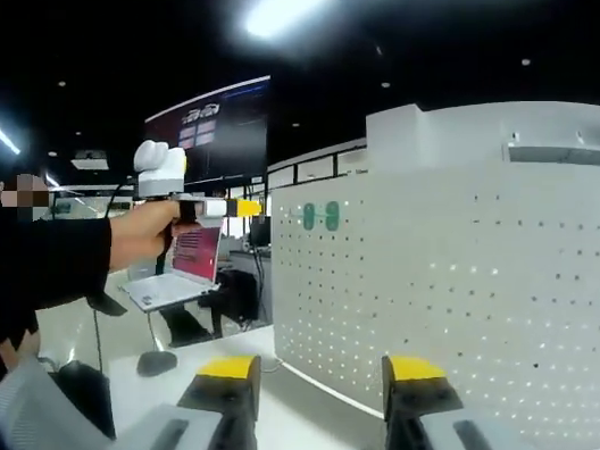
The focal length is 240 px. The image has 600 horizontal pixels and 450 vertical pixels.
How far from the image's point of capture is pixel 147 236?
25.5cm

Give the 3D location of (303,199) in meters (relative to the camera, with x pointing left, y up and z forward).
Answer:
(-0.007, 0.044, 0.408)

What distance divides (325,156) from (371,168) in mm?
1527

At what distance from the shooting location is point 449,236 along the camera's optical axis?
229 millimetres

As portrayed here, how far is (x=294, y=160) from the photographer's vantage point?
473.3 centimetres

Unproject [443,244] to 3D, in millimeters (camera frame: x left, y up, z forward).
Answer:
(-160, -20, 234)

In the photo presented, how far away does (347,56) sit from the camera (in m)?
2.028

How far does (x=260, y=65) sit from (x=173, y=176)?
2737 millimetres

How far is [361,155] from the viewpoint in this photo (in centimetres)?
369.6

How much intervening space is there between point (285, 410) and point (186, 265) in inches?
25.99

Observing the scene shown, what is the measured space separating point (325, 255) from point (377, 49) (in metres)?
2.428

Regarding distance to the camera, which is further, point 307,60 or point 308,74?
point 308,74

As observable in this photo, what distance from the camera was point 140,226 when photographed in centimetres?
24.8

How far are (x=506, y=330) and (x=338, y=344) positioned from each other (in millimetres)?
255

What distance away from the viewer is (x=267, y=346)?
0.550 meters

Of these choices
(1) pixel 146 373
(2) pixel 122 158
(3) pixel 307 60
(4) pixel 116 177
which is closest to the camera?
(1) pixel 146 373

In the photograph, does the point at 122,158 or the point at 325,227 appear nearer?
the point at 325,227

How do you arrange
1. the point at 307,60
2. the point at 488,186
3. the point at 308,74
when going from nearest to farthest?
the point at 488,186 < the point at 307,60 < the point at 308,74

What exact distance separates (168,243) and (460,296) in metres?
0.384

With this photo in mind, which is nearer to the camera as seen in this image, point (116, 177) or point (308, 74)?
point (308, 74)

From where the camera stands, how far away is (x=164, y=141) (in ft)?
2.482

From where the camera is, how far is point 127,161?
402.2cm

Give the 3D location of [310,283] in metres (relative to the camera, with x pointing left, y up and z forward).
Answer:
(-0.018, -0.099, 0.400)
